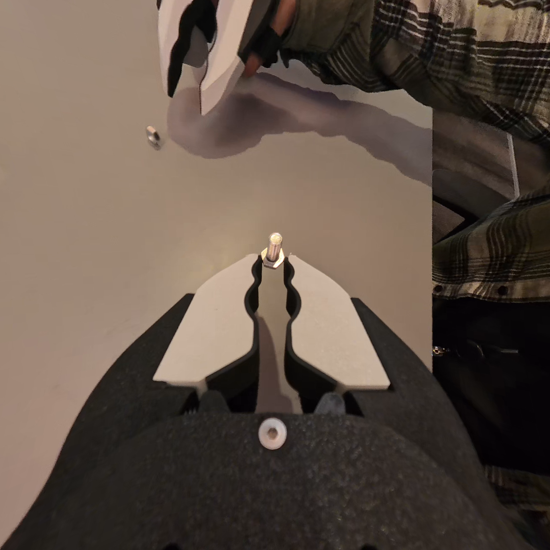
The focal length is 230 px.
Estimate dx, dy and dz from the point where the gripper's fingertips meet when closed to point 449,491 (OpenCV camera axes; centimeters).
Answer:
(3.3, 5.0, -10.1)

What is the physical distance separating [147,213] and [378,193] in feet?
0.910

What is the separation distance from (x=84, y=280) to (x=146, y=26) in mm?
326

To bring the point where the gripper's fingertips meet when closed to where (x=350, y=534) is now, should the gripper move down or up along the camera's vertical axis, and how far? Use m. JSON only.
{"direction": "down", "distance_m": 0.052}

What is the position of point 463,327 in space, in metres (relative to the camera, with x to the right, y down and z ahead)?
(0.253, 0.071, 0.309)

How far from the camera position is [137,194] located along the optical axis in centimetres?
22.2

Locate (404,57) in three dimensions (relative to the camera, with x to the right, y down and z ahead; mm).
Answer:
(138, -231, 245)

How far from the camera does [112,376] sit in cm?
6.4

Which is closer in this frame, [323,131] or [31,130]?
[31,130]

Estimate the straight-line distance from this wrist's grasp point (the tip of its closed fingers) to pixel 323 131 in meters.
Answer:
0.259

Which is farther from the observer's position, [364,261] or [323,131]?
[323,131]

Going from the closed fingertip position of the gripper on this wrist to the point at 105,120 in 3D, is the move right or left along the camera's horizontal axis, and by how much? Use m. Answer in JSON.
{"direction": "left", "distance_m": 0.172}

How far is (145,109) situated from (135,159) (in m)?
0.067

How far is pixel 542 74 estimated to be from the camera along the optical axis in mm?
219

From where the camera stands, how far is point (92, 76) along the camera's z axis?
245 millimetres

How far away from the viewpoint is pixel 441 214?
136.8cm

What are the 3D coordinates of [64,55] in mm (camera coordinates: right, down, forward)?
(-223, -232, 244)

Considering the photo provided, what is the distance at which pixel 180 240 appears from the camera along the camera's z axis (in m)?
0.220

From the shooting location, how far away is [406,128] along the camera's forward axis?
1.190 ft

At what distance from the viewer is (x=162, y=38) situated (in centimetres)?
19.6

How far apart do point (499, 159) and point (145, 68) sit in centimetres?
247.1

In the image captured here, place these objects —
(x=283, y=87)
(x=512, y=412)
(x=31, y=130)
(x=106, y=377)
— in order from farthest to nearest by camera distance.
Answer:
(x=283, y=87)
(x=512, y=412)
(x=31, y=130)
(x=106, y=377)

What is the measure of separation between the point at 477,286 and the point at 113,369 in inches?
16.33

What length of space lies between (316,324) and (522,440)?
333 mm

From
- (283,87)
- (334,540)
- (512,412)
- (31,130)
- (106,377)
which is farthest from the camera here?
(283,87)

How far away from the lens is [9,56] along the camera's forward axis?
0.228 metres

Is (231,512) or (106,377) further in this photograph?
(106,377)
